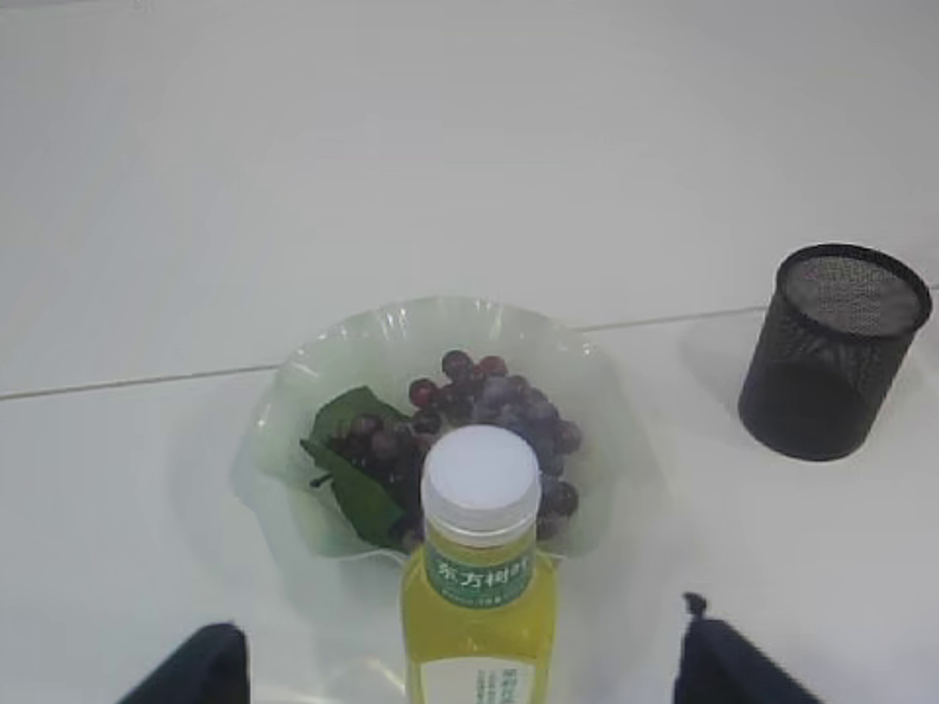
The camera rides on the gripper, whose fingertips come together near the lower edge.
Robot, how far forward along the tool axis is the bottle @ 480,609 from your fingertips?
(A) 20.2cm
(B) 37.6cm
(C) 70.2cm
(A) 20.2cm
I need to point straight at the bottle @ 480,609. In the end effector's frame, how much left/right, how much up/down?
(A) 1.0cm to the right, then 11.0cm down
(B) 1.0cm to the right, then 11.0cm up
(A) 1.0cm to the right, then 11.0cm down
